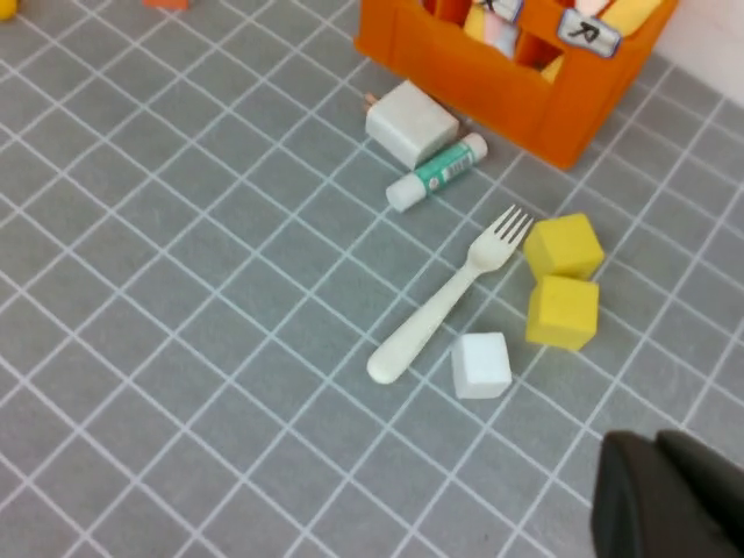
Estimate the white block near (481, 371)'s real width, not how big it looks in the image.

3.6 centimetres

Which would the camera see as farther away: the fork or the white block near (481, 371)?

The fork

